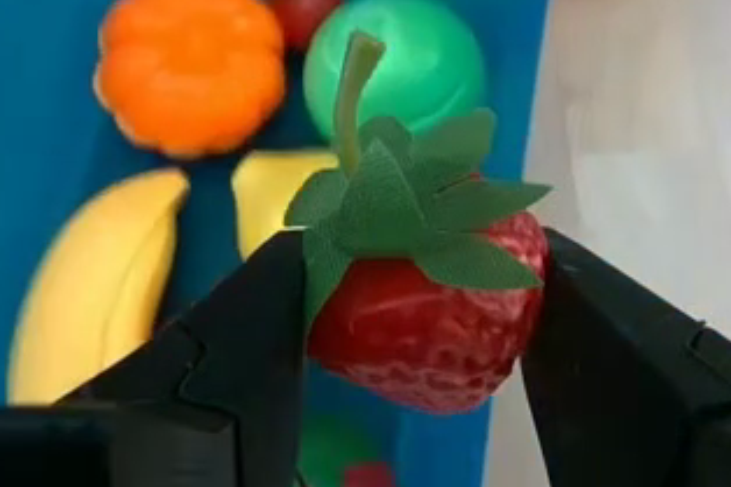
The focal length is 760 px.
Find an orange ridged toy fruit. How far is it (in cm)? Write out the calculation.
Pixel: (194, 64)
Opposite edges: (99, 54), (284, 73)
Apparent size = sqrt((284 - 99)^2 + (73 - 54)^2) = 186 px
True size: about 4.9 cm
Depth = focal length * true size / apparent size = 760 * 4.9 / 186 = 20.0 cm
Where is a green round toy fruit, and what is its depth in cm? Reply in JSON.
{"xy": [410, 64], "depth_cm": 18.8}
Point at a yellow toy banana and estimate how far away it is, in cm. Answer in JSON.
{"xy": [96, 292], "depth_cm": 17.8}
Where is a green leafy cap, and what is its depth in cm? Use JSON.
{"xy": [387, 210], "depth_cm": 8.7}
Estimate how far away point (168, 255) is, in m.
0.192
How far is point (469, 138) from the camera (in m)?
0.095
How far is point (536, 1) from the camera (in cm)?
18.8
